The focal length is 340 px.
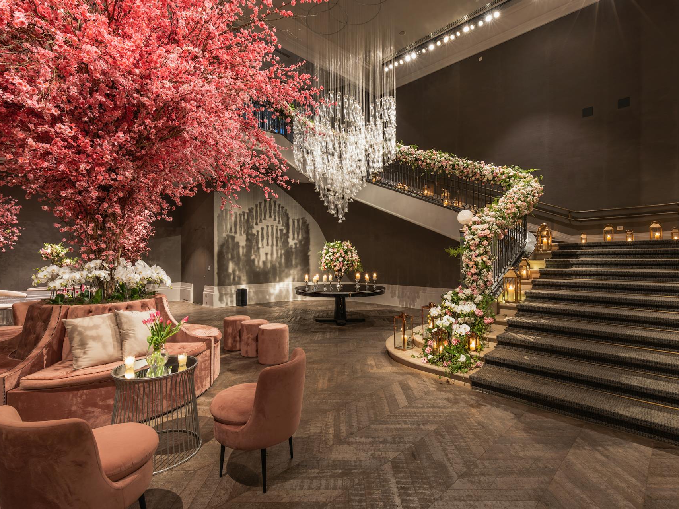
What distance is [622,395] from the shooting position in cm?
317

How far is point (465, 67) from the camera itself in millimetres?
9810

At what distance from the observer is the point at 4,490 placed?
139 cm

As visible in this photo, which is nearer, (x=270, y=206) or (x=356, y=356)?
(x=356, y=356)

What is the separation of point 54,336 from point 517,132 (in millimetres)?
10113

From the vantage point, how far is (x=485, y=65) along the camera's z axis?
9451 mm

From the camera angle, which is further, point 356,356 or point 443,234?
point 443,234

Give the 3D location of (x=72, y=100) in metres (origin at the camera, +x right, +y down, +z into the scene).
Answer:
(-1.72, -0.99, 2.17)

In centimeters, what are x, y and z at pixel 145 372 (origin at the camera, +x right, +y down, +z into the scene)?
(-143, 87, 249)

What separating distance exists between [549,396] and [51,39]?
4.70 m

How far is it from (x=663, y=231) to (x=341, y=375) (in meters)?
7.63

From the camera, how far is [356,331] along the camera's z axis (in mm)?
6477

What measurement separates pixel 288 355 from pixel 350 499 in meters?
3.00

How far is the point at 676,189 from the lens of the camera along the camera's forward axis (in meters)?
6.94

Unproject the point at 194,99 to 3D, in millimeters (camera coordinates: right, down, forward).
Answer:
(-1003, -1074, 2343)

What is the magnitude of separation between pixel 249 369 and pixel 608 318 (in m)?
4.49

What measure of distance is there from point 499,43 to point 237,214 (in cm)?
867

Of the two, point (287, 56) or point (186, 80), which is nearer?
point (186, 80)

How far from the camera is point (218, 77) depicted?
8.37 feet

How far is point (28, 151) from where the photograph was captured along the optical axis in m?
2.21

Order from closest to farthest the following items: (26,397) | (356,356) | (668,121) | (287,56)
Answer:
(26,397) → (356,356) → (668,121) → (287,56)

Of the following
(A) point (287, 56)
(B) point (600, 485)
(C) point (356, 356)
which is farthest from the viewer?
(A) point (287, 56)

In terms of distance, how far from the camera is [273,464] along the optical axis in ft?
7.96
